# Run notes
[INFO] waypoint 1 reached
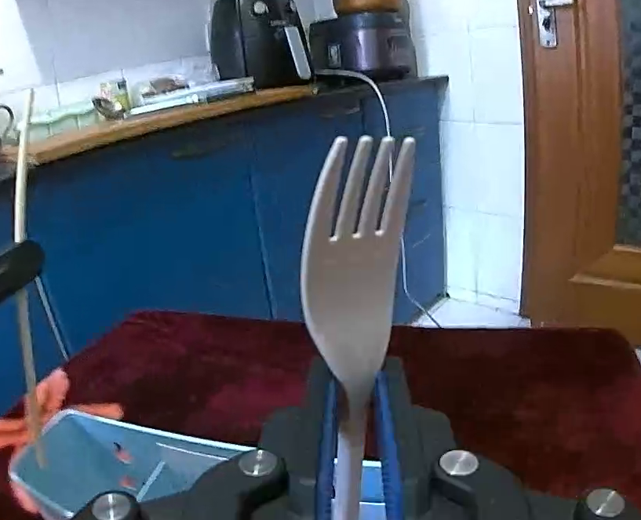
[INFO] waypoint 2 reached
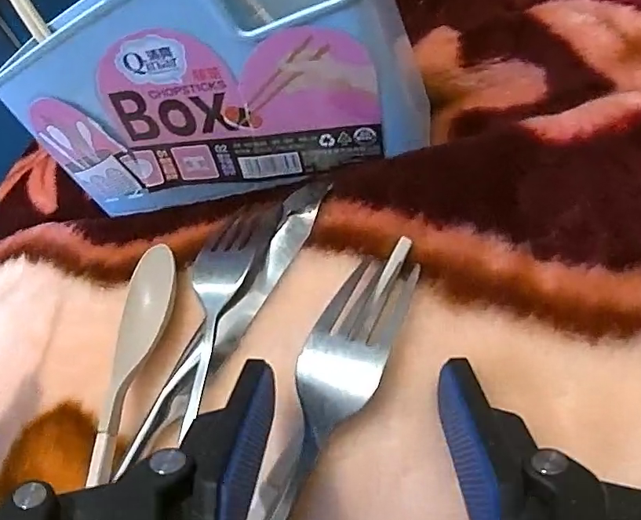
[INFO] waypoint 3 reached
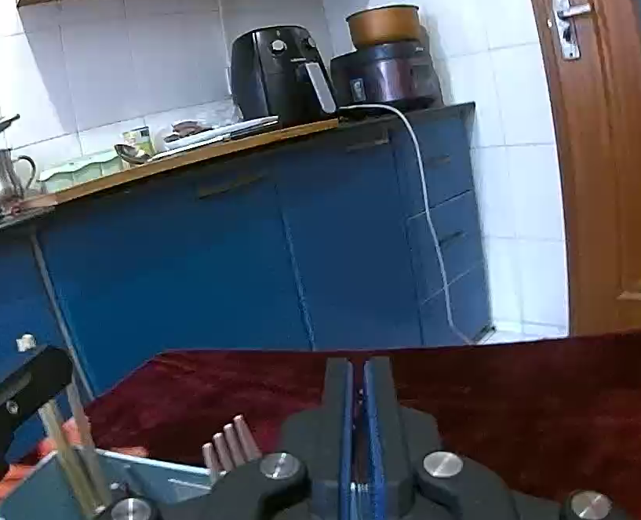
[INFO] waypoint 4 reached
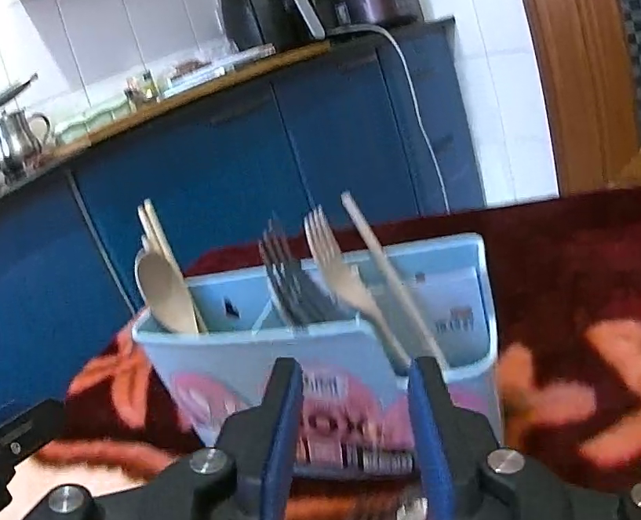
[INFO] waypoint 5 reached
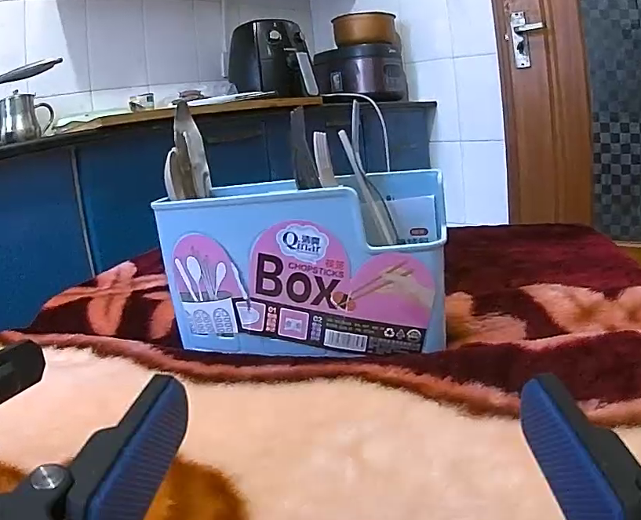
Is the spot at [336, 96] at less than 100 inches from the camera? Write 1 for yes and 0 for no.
1
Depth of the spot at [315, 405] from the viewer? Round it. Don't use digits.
nine inches
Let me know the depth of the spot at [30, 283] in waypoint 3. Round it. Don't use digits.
twenty-five inches
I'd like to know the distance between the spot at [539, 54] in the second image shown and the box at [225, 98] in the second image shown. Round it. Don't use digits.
six inches
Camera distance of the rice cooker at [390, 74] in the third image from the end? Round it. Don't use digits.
fifty inches
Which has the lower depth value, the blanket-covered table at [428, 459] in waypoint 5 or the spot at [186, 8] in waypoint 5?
the blanket-covered table at [428, 459] in waypoint 5
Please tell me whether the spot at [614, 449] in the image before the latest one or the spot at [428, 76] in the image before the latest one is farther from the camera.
the spot at [428, 76] in the image before the latest one
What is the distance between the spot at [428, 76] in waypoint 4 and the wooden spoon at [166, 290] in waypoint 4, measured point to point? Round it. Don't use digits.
fifty inches
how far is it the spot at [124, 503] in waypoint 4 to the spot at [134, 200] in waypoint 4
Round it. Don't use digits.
thirty-one inches
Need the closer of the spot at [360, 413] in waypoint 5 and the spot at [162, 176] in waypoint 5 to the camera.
the spot at [360, 413] in waypoint 5
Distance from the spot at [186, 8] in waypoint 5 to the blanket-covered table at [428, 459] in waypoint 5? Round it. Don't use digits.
sixty-three inches
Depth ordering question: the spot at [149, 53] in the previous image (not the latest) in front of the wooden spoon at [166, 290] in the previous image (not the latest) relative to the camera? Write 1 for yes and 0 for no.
0
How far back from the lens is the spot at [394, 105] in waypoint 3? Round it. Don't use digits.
fifty-one inches
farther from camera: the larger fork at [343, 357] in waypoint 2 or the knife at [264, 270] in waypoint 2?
the knife
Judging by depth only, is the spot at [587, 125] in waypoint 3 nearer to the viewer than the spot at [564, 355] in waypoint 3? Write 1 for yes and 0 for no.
0
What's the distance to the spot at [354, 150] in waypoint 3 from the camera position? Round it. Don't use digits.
forty-two inches
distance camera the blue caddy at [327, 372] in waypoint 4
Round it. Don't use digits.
eight inches
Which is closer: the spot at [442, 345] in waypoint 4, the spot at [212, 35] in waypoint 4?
the spot at [442, 345] in waypoint 4
